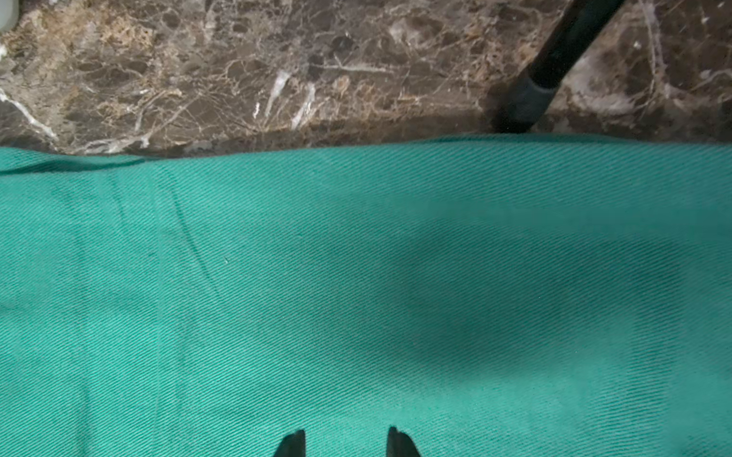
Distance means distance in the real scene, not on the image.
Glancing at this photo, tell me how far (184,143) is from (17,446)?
0.167m

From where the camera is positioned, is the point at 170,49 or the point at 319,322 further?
the point at 170,49

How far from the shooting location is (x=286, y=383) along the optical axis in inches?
5.75

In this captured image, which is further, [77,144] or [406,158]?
[77,144]

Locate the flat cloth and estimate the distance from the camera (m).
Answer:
(333, 289), 0.153 m

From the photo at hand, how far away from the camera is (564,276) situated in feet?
0.482

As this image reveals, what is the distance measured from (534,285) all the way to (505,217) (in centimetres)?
3.0

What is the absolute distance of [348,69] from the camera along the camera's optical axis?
169 millimetres

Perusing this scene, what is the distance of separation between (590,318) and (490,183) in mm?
68

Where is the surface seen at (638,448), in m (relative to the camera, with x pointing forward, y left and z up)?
(0.135, -0.112, -0.085)

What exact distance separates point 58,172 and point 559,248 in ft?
0.844

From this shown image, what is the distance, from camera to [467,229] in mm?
152

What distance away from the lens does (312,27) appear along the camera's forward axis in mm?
173

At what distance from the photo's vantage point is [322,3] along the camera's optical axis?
174 millimetres

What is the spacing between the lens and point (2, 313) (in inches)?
5.98

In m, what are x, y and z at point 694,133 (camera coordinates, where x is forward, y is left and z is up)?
(0.154, -0.139, 0.037)

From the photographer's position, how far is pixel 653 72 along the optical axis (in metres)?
0.159
